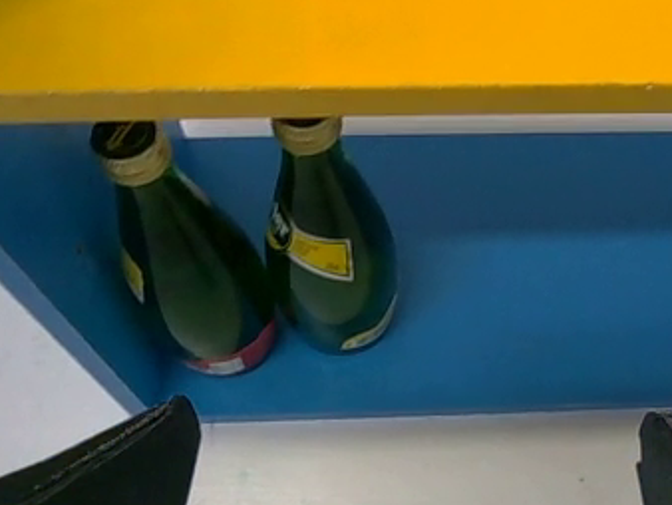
Prompt: how far away is the point at (122, 484) from the camera in this shot
Give it in inches. Digits only.
Response: 4.7

Prompt: Estimate depth: the point at (362, 432). Give it in inches. Digits only.
Response: 17.6

Prompt: Quick one: the point at (329, 305) or the point at (102, 468), which is farther out from the camera?
Response: point at (329, 305)

Prompt: Which object lies further away from the lens, the point at (331, 494) or the point at (422, 148)?
Response: point at (422, 148)

